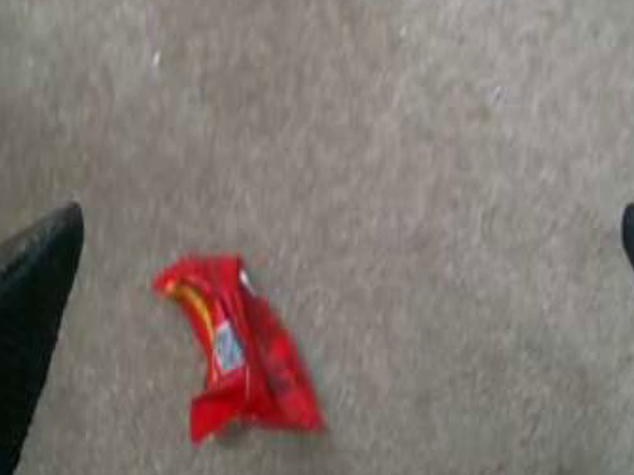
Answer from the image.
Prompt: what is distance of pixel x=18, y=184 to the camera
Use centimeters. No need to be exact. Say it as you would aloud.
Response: Twenty-six centimetres

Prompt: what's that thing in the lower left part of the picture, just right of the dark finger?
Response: it's a crumpled, shiny red packet with some yellow on it.

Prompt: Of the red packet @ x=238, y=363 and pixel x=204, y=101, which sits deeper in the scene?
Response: Pixel x=204, y=101

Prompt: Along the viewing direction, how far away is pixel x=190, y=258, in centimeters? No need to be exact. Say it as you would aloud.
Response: Twenty-five centimetres

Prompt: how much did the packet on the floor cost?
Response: i can't tell its price from a photo.

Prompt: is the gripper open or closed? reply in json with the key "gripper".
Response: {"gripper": "open"}

